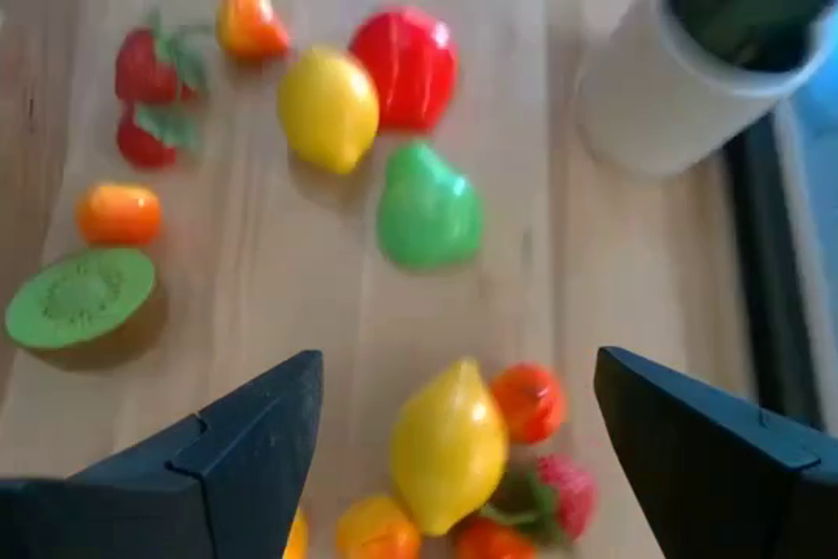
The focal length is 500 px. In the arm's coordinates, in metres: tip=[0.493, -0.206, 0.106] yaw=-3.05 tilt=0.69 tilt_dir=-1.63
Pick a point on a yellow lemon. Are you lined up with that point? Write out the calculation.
Yellow lemon: pixel (446, 443)
Where the gripper would land if lowered straight down: (423, 399)
Offset right in the picture: about 0.008 m
Offset up in the picture: about -0.016 m
Picture right, in the arm's axes = (cos(yaw), sin(yaw)) = (cos(-3.05), sin(-3.05)) = (-0.996, -0.091)
Picture up, in the arm's axes = (-sin(yaw), cos(yaw)) = (0.091, -0.996)
Move = offset right * picture right + offset up * picture up = 0.008 * (-0.996, -0.091) + (-0.016) * (0.091, -0.996) = (-0.009, 0.015) m
Target = tip + move = (0.493, -0.206) + (-0.009, 0.015) = (0.484, -0.191) m
Length of the move = sqrt((-0.009)^2 + 0.015^2) = 0.017 m
Lined up (within 0.02 m)? 0.017 < 0.02, so yes
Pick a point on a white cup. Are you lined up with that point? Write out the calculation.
White cup: pixel (691, 78)
Where the gripper would land if lowered straight down: (423, 399)
Offset right in the picture: about 0.099 m
Offset up in the picture: about 0.117 m
Picture right, in the arm's axes = (cos(yaw), sin(yaw)) = (cos(-3.05), sin(-3.05)) = (-0.996, -0.091)
Picture up, in the arm's axes = (-sin(yaw), cos(yaw)) = (0.091, -0.996)
Move = offset right * picture right + offset up * picture up = 0.099 * (-0.996, -0.091) + 0.117 * (0.091, -0.996) = (-0.088, -0.126) m
Target = tip + move = (0.493, -0.206) + (-0.088, -0.126) = (0.405, -0.332) m
Length of the move = sqrt((-0.088)^2 + (-0.126)^2) = 0.154 m
Lined up (within 0.02 m)? 0.154 >= 0.02, so no
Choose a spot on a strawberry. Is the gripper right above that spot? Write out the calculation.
Strawberry: pixel (559, 496)
Where the gripper would land if lowered straight down: (423, 399)
Offset right in the picture: about 0.051 m
Offset up in the picture: about -0.034 m
Picture right, in the arm's axes = (cos(yaw), sin(yaw)) = (cos(-3.05), sin(-3.05)) = (-0.996, -0.091)
Picture up, in the arm's axes = (-sin(yaw), cos(yaw)) = (0.091, -0.996)
Move = offset right * picture right + offset up * picture up = 0.051 * (-0.996, -0.091) + (-0.034) * (0.091, -0.996) = (-0.054, 0.029) m
Target = tip + move = (0.493, -0.206) + (-0.054, 0.029) = (0.439, -0.177) m
Length of the move = sqrt((-0.054)^2 + 0.029^2) = 0.061 m
Lined up (within 0.02 m)? 0.061 >= 0.02, so no
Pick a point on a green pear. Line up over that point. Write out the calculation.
Green pear: pixel (430, 210)
Where the gripper would land if lowered straight down: (423, 399)
Offset right in the picture: about 0.004 m
Offset up in the picture: about 0.081 m
Picture right, in the arm's axes = (cos(yaw), sin(yaw)) = (cos(-3.05), sin(-3.05)) = (-0.996, -0.091)
Picture up, in the arm's axes = (-sin(yaw), cos(yaw)) = (0.091, -0.996)
Move = offset right * picture right + offset up * picture up = 0.004 * (-0.996, -0.091) + 0.081 * (0.091, -0.996) = (0.003, -0.081) m
Target = tip + move = (0.493, -0.206) + (0.003, -0.081) = (0.496, -0.287) m
Length of the move = sqrt(0.003^2 + (-0.081)^2) = 0.081 m
Lined up to begin with (within 0.02 m)? 0.081 >= 0.02, so no
